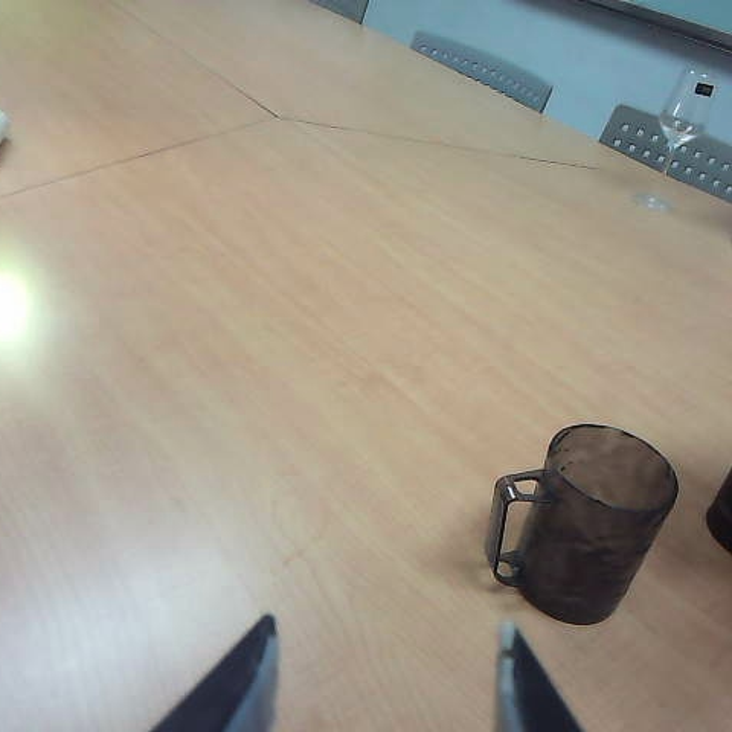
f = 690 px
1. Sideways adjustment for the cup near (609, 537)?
right 9.9 centimeters
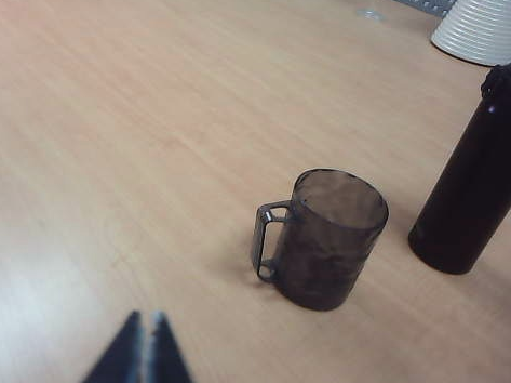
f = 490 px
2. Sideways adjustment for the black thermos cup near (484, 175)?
right 26.6 centimeters
